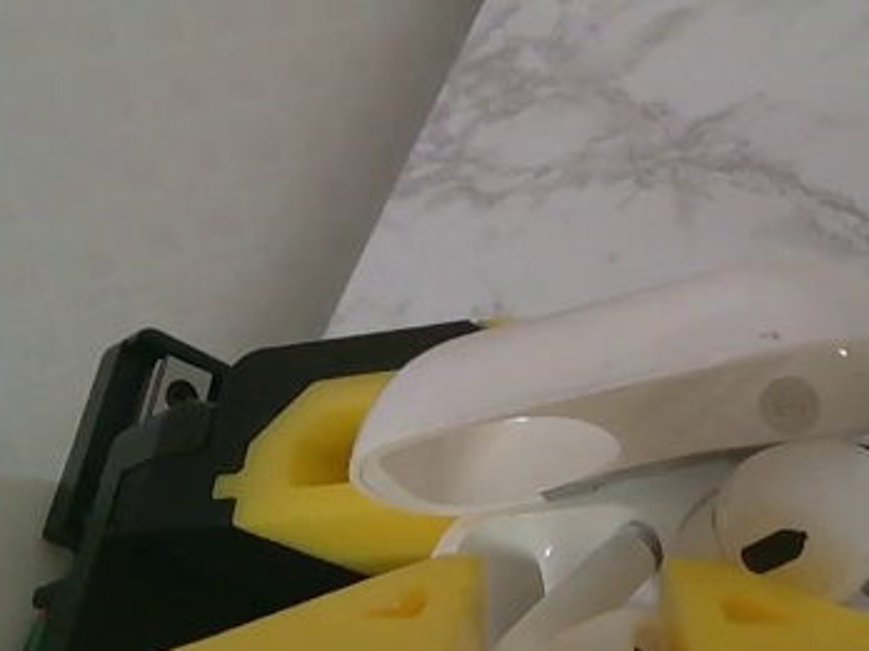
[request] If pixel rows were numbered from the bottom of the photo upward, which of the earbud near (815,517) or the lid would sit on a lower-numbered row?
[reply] the earbud
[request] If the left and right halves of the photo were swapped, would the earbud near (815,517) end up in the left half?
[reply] yes
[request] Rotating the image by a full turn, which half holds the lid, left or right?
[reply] right
